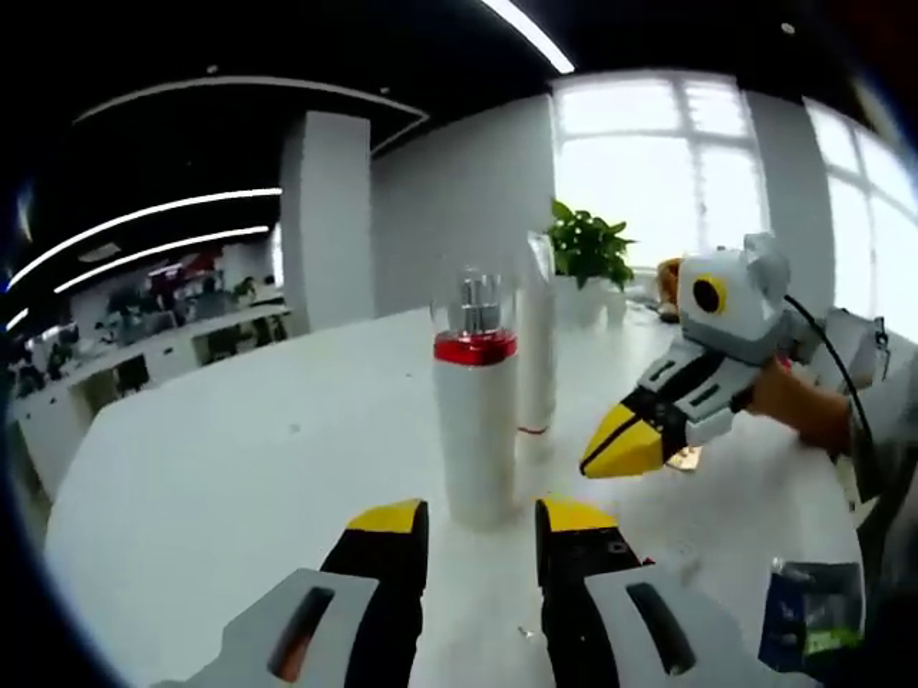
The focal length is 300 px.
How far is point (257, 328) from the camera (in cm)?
279.3
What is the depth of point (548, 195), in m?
2.176
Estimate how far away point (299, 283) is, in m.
2.291
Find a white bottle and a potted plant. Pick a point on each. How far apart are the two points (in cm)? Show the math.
White bottle: at (476, 337), depth ≈ 15.0 cm
Potted plant: at (591, 247), depth ≈ 80.8 cm
Gap across the image ≈ 47.6 cm
Depth gap = 80.8 - 15.0 = 65.8 cm
Distance = √(gap across the image² + depth gap²) = √(47.6² + 65.8²) = 81.2 cm
